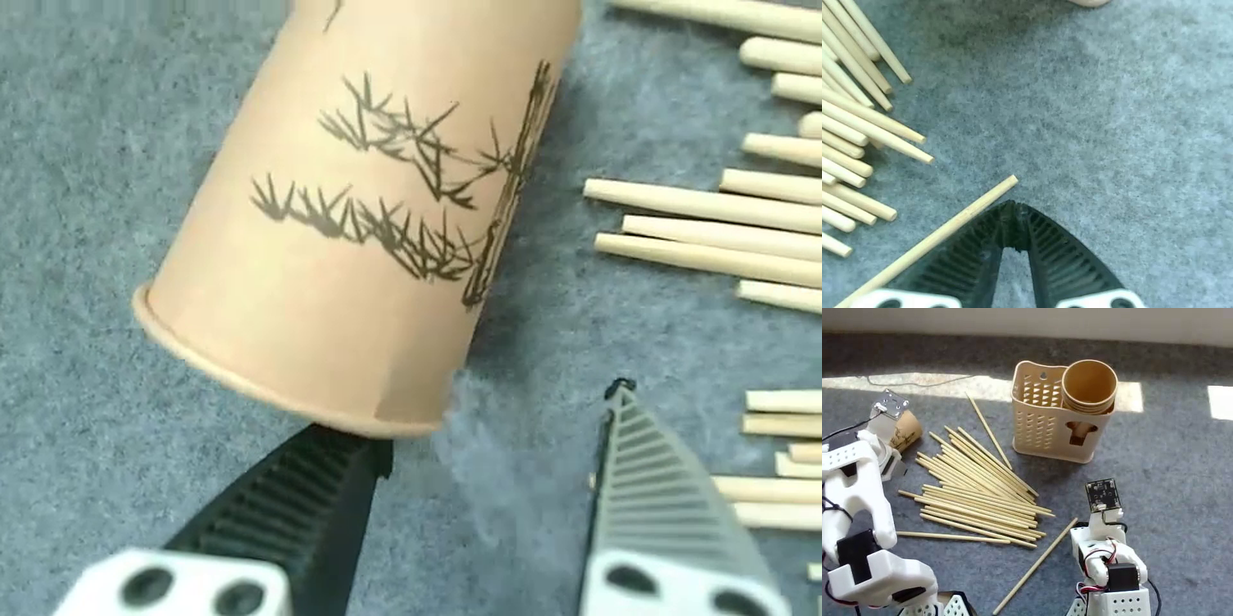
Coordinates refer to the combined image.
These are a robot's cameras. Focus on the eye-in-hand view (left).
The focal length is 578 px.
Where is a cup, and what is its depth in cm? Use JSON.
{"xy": [374, 207], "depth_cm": 10.0}
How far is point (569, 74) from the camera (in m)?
0.140
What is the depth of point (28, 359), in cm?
21.3
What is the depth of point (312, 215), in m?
0.100
